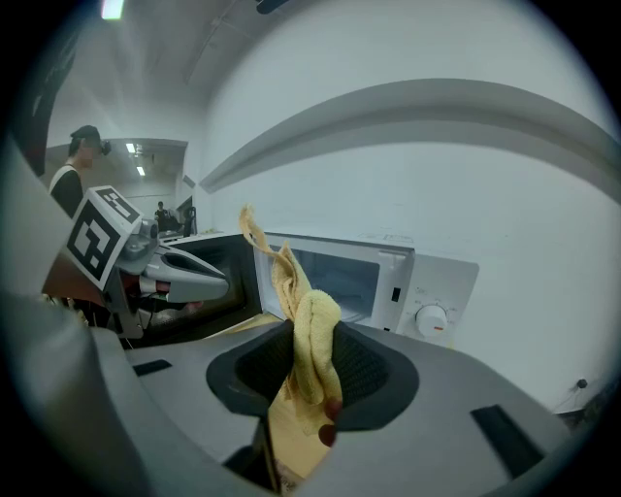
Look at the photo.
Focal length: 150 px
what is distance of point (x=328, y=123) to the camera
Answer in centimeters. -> About 57.9 cm.
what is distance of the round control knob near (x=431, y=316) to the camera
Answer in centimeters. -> About 13.6 cm.
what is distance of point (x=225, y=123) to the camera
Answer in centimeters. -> About 95.1 cm.
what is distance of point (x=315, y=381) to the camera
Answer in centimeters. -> About 8.8 cm.
